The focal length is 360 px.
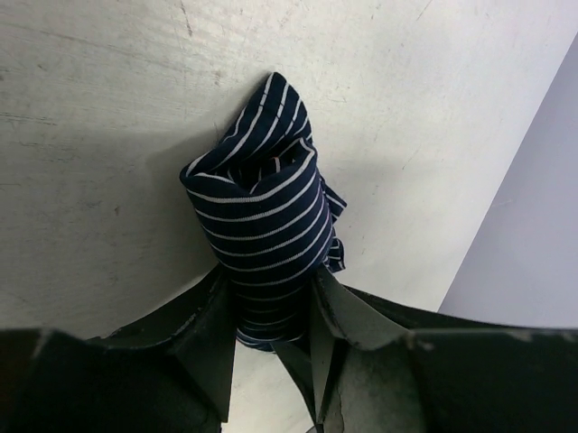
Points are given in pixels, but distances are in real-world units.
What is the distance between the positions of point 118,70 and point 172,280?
8.0 cm

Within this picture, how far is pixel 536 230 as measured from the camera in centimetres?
57.9

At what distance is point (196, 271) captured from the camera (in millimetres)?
149

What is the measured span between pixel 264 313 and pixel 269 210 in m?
0.043

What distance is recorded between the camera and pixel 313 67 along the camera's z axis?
0.483ft

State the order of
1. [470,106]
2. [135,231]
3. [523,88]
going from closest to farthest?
[135,231]
[470,106]
[523,88]

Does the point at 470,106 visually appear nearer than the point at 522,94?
Yes

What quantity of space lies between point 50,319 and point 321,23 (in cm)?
14.4

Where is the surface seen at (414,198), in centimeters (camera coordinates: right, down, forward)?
(10.7, -1.9, 30.0)

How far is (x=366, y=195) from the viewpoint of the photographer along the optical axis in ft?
0.763

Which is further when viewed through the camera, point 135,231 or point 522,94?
point 522,94

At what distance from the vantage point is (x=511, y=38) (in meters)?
0.302

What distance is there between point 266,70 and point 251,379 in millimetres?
187

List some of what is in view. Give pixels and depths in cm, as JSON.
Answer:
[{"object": "underwear", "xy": [262, 216], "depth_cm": 10.9}]

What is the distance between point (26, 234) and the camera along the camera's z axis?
9.5 cm

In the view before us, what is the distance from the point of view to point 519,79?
0.376m

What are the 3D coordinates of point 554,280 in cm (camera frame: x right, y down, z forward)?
(43.4, 9.6, 56.8)

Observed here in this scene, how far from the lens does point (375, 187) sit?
23.7 centimetres
